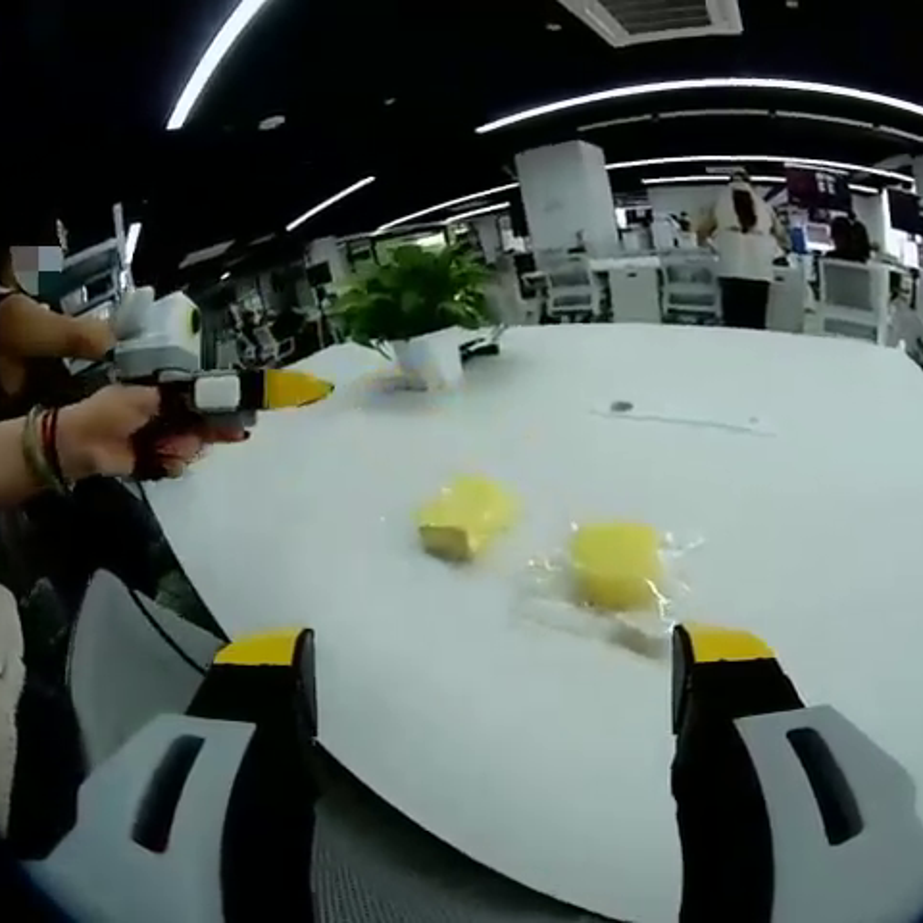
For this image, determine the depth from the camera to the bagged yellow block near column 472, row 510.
About 399 millimetres
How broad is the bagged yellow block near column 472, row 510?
About 101 millimetres
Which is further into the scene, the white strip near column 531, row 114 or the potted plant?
The white strip
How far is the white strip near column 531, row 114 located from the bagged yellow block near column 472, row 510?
About 4747 millimetres
